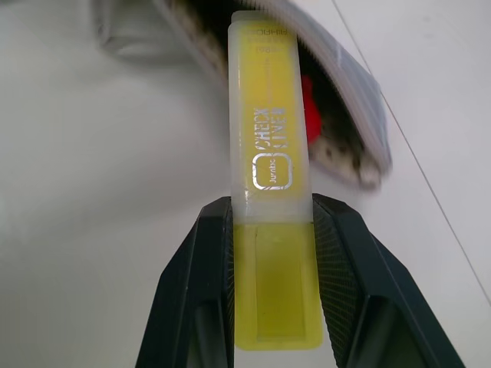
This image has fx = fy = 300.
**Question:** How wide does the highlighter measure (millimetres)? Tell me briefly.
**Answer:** Best guess: 23 millimetres.

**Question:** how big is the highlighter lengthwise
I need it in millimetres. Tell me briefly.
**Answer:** About 109 millimetres.

